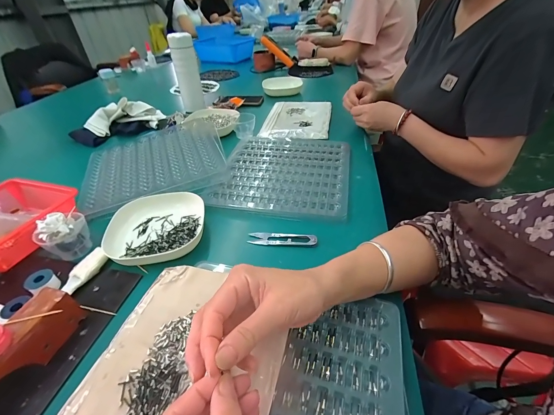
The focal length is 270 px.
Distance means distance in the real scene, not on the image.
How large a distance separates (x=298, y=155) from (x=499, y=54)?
0.376 m

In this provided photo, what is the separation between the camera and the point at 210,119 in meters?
0.795

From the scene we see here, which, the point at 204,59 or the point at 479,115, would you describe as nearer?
the point at 479,115

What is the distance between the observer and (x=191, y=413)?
184mm

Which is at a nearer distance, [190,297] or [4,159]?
[190,297]

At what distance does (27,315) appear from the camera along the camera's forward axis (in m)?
0.277

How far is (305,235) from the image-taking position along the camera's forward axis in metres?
0.407

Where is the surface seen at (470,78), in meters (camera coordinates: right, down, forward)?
(0.347, -0.232, 0.484)

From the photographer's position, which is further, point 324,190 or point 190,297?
point 324,190

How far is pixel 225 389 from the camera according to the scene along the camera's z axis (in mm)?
194

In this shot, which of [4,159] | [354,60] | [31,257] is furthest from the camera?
[354,60]

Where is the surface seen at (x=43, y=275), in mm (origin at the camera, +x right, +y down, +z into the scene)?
(-300, 88, 347)

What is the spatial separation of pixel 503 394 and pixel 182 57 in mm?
1127

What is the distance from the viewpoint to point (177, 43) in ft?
2.493

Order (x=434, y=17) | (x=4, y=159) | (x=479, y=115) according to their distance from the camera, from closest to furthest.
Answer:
1. (x=479, y=115)
2. (x=434, y=17)
3. (x=4, y=159)

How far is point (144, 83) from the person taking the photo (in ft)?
4.767

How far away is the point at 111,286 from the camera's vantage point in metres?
0.357

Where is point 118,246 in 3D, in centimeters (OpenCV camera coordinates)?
(-24.0, 5.9, 41.1)

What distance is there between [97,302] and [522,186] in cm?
203.2

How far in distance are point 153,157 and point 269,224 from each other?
0.323 m

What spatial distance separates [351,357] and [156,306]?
0.218 meters

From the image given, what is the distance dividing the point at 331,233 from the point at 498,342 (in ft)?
0.819

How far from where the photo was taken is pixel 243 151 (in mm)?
619
